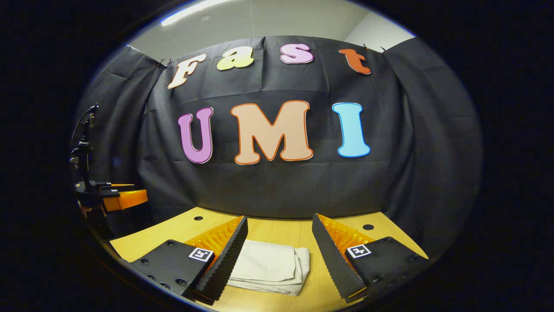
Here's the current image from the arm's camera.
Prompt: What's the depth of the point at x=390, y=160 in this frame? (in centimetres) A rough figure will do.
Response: 52

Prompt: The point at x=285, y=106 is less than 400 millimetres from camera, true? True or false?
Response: false

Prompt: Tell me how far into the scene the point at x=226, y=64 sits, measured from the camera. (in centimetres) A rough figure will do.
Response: 55

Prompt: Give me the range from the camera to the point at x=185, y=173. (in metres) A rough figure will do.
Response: 0.66

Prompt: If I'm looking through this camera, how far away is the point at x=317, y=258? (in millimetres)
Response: 341

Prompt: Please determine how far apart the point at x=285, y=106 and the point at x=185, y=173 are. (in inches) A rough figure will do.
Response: 27

